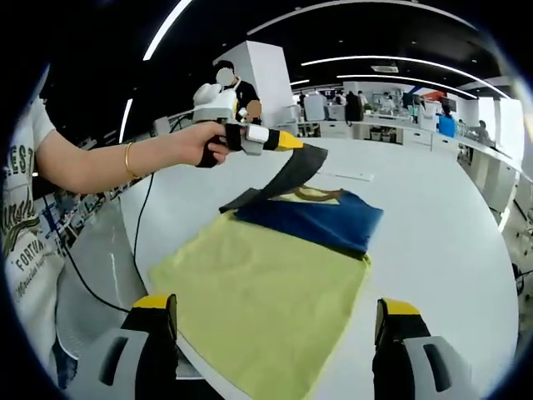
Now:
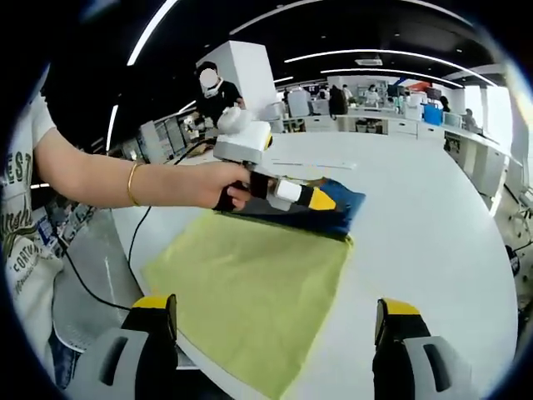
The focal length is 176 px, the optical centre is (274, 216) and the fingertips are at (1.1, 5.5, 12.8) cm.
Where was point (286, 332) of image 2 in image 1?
[298, 350]
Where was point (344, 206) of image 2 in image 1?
[362, 222]
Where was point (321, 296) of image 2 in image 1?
[335, 315]
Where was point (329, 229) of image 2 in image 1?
[346, 246]
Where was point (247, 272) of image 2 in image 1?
[259, 282]
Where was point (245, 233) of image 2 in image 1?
[258, 242]
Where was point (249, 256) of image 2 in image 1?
[262, 265]
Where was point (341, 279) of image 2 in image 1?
[358, 300]
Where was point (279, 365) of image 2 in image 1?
[289, 383]
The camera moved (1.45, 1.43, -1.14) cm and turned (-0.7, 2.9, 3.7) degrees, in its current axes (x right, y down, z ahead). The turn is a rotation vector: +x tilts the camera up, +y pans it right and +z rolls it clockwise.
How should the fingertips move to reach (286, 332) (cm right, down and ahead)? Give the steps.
Same point in image 1: (298, 350)
Lens distortion: too large to triangulate
Depth by eye ≈ 16.7 cm
Right of the camera ≈ 1.4 cm
Down from the camera ≈ 13.0 cm
From the fingertips = (right, down, depth) − fingertips = (1.4, 13.0, 16.7) − (1.1, 5.5, 12.8) = (0.3, 7.5, 3.9) cm
Between the fingers? no
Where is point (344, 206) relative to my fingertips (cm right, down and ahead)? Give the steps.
Same point in image 1: (362, 222)
Lens distortion: small
With the camera's turn undone = (362, 222) rotated by (0.7, -2.9, -3.7) degrees = (351, 214)
Parallax in y = 214 − 206 = 8 px, too small to triangulate
Depth by eye ≈ 32.3 cm
Right of the camera ≈ 13.6 cm
Down from the camera ≈ -1.9 cm
From the fingertips = (right, down, depth) − fingertips = (13.6, -1.9, 32.3) − (1.1, 5.5, 12.8) = (12.5, -7.4, 19.5) cm
Between the fingers? no
